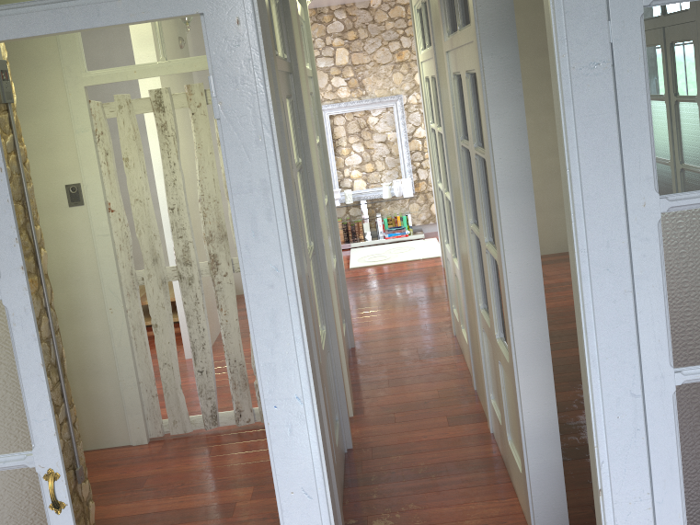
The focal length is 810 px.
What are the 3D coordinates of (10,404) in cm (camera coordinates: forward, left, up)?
(205, 84, -35)

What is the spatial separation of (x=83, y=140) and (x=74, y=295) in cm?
93

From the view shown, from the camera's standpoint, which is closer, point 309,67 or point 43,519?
point 43,519

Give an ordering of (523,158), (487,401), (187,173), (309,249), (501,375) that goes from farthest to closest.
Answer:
(187,173), (487,401), (309,249), (501,375), (523,158)

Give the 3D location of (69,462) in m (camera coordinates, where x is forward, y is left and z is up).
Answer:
(3.71, 1.24, -0.88)

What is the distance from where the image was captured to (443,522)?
3.74 metres

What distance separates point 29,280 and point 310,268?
1.23m

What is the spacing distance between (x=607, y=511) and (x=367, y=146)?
8.44 m

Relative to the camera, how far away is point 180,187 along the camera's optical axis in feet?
15.7

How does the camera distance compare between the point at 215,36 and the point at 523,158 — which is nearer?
the point at 215,36

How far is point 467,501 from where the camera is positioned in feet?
12.8

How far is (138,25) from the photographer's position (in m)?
6.10

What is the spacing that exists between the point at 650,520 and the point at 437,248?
737cm

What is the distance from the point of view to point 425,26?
5286mm

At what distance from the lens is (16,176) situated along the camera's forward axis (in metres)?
3.45

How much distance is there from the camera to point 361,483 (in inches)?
166

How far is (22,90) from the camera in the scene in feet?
15.3

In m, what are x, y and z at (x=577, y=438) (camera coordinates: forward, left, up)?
(4.36, -1.19, -0.92)

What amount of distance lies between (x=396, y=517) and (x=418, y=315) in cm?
319

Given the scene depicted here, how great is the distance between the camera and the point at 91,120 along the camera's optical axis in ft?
15.4

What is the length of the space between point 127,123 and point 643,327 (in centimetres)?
353

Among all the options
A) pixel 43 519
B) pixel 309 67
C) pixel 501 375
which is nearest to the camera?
pixel 43 519

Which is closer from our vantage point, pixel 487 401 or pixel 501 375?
pixel 501 375
